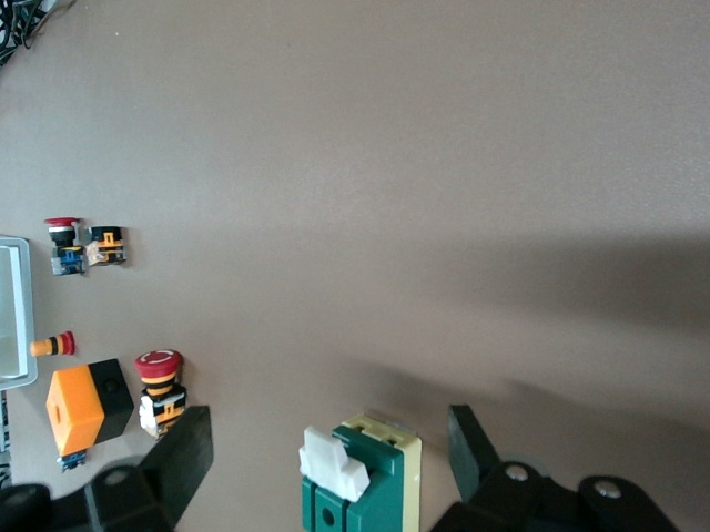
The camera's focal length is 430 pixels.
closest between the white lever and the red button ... white lever
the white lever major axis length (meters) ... 0.038
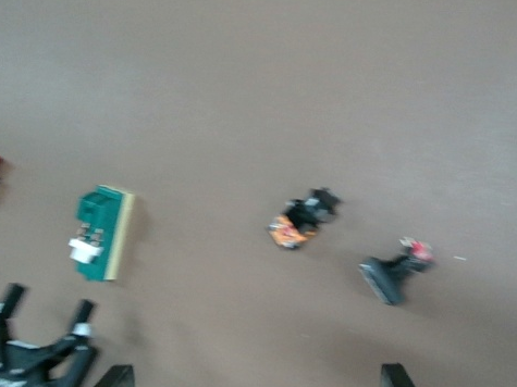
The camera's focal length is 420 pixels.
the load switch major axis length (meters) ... 0.124
